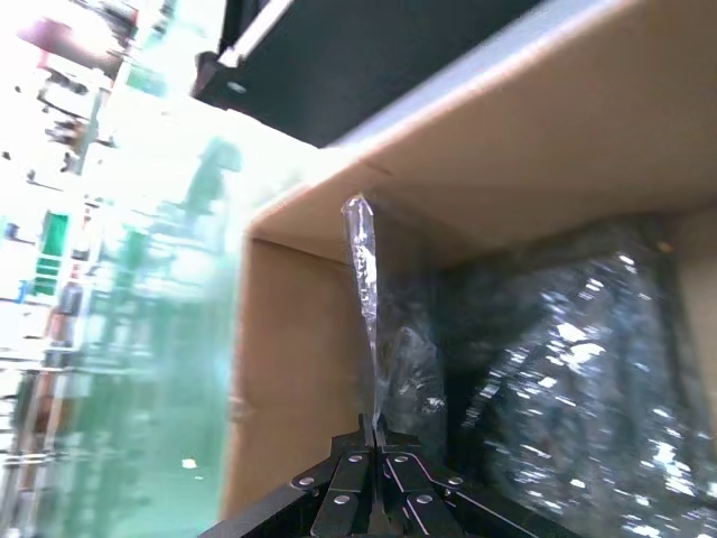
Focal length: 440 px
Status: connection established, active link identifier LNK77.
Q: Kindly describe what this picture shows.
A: A black gripper holds the edge of a piece of clear plastic at an open cardboard box containing more shiny plastic packaging, with a blurred green floor and a cluttered background to the left.
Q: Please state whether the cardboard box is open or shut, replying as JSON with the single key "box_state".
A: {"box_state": "open"}
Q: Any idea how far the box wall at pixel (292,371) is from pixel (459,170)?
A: 6 in
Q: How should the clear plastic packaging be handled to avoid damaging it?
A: Grip it gently and lift slowly to avoid tearing.
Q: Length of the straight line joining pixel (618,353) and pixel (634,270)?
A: 2 in
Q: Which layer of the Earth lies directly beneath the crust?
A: The mantle
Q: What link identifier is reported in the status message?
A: LNK77
